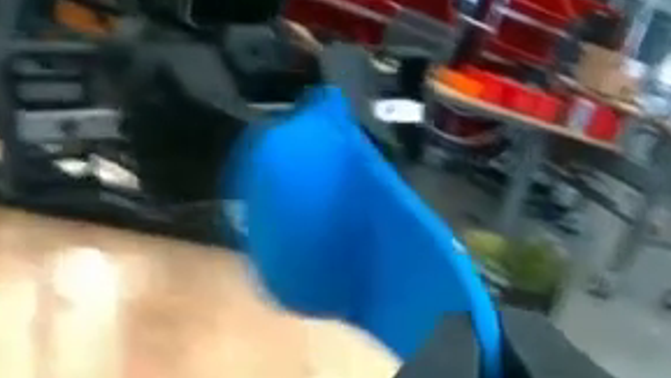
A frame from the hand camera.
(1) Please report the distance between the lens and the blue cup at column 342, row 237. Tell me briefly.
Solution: The blue cup at column 342, row 237 sits about 0.145 metres away.
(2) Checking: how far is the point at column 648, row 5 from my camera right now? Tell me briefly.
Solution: That's 5.087 metres.
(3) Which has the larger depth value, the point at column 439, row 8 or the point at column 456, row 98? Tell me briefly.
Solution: The farther one is the point at column 439, row 8.
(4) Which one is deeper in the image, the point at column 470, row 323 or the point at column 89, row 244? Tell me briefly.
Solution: The point at column 89, row 244 sits farther back.
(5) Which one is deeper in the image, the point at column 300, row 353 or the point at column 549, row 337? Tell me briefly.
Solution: The more distant is the point at column 300, row 353.
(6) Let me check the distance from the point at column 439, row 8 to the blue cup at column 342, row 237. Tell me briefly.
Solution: Close to 4.577 metres.
